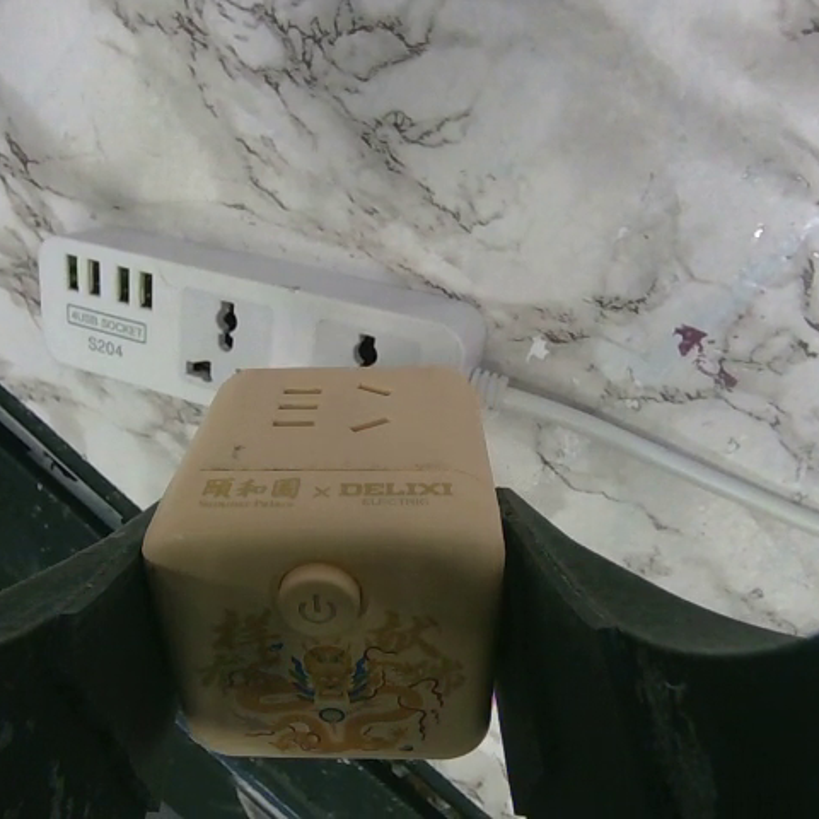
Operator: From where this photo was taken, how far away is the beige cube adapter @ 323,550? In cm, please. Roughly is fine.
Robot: 10
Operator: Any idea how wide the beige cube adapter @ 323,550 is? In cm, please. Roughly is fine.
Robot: 5
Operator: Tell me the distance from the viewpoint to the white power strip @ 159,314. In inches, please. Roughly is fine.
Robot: 9
